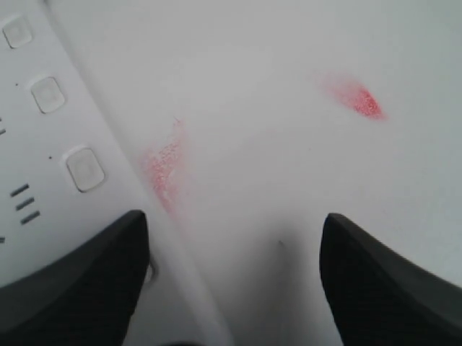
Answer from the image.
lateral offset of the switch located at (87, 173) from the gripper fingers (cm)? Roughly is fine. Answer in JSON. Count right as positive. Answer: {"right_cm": -5}
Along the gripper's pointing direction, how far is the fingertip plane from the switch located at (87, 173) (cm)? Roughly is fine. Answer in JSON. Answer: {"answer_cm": 2}
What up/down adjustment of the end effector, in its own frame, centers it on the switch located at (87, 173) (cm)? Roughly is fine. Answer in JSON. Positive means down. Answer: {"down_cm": -2}
